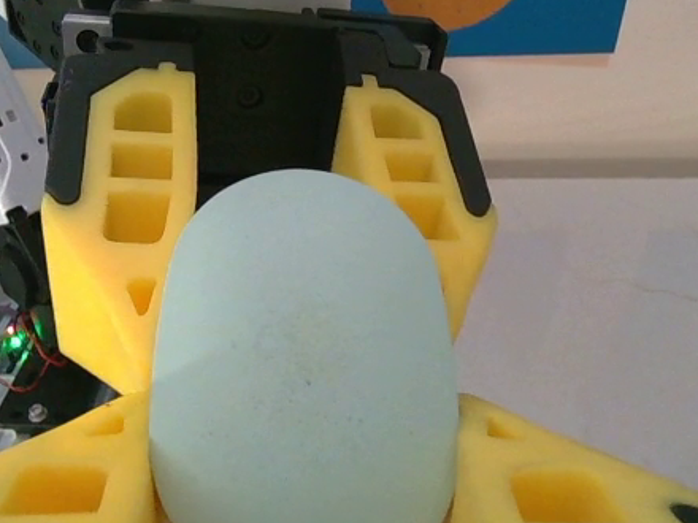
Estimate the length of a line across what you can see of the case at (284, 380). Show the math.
Actual span ≈ 3.9 cm
Endpoints: (153, 380), (454, 380)
Apparent span = 454 - 153 = 301 px
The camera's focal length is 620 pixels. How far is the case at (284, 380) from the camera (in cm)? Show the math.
Distance from the camera = focal length × actual span / apparent span = 620 × 3.9 / 301 = 8.0 cm
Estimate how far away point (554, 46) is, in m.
0.693
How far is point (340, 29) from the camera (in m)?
0.147
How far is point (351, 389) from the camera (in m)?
0.078
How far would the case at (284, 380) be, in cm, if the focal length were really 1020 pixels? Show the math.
Distance from the camera = focal length × actual span / apparent span = 1020 × 3.9 / 301 = 13.2 cm
